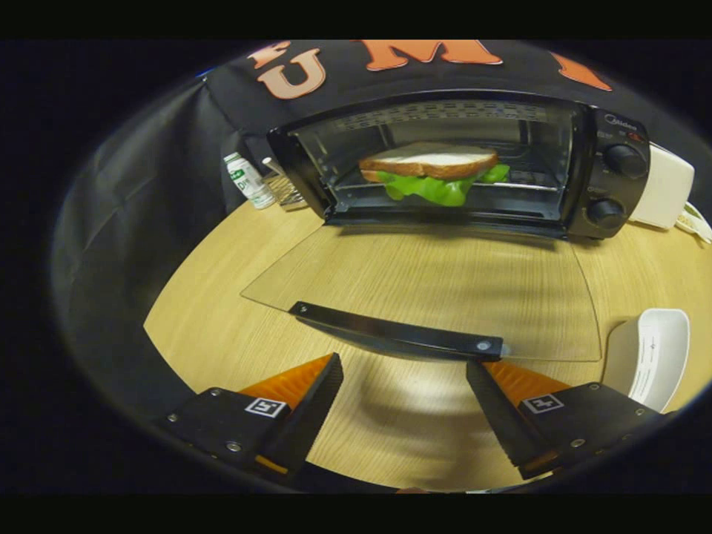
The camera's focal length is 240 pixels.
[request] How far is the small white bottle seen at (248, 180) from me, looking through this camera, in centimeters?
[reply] about 49.7 cm
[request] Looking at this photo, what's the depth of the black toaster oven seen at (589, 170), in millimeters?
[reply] about 96 mm
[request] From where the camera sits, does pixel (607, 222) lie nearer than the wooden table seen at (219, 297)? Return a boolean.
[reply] true
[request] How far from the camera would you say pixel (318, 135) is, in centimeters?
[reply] about 24.4 cm
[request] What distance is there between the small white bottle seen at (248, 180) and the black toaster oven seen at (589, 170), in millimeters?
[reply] about 596 mm
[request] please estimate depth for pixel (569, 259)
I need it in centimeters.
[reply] about 16.4 cm
